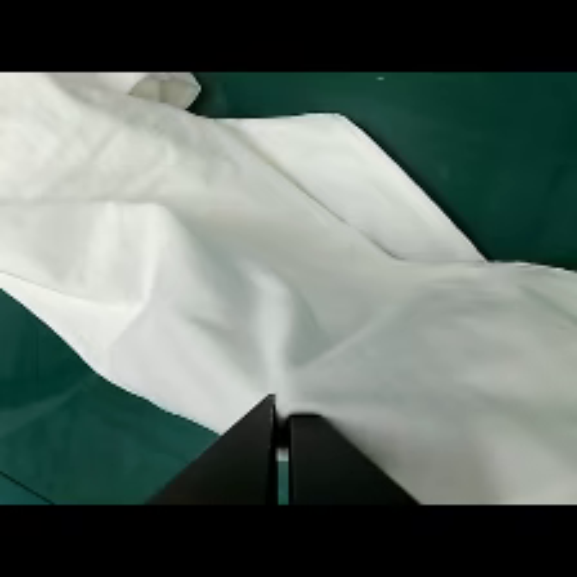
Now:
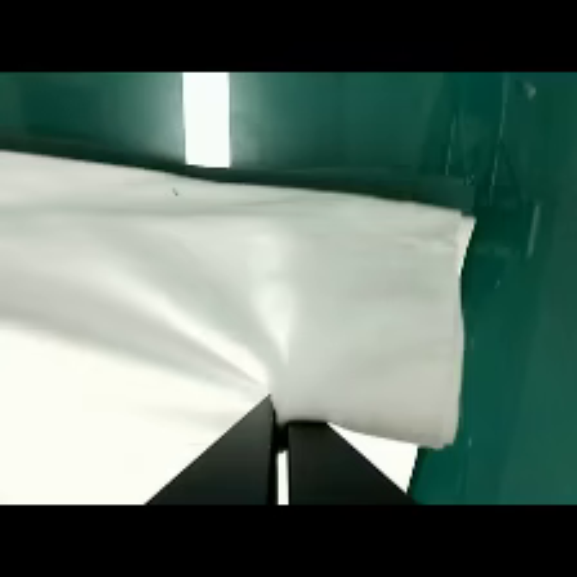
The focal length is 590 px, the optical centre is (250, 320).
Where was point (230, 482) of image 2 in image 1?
on the gripper
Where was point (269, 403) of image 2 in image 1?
on the gripper
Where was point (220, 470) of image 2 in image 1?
on the gripper
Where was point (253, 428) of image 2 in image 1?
on the gripper
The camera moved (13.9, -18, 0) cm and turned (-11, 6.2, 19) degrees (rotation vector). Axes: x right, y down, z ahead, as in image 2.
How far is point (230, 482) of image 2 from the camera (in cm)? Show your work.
Same point in image 1: it moves with the camera, so can't triangulate
Estimated depth ≈ 11.3 cm
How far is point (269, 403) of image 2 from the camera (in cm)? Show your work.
Same point in image 1: it moves with the camera, so can't triangulate
Estimated depth ≈ 15.8 cm
